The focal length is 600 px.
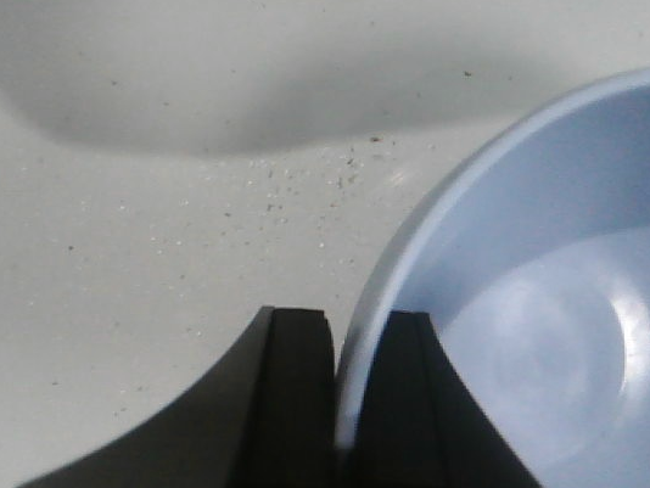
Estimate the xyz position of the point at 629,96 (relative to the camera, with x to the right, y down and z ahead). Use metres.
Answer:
(0.059, -0.028, 0.113)

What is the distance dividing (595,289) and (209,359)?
10.6 cm

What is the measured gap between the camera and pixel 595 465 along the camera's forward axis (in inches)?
6.27

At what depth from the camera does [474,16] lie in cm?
16.0

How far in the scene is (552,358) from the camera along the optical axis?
0.521ft

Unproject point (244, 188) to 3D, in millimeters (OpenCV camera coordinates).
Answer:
(-22, -15, 164)

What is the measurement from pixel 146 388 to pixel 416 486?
0.374 ft

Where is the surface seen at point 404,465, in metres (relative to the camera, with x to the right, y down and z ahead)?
(0.010, 0.027, 0.074)

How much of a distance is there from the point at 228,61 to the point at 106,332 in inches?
3.18

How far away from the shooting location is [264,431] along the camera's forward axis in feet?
0.264

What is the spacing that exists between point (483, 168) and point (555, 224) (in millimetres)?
36

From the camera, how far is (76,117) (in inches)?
6.39

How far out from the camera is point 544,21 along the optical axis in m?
0.159

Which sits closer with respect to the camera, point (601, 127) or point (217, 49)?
point (601, 127)

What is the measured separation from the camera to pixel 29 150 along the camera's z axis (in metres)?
0.163

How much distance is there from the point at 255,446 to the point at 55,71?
127 mm

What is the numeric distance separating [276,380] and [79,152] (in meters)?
0.102

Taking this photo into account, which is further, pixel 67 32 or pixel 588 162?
pixel 67 32

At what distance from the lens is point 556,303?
15.7 cm

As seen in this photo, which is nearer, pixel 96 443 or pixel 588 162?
pixel 588 162

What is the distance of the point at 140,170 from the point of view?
0.537ft
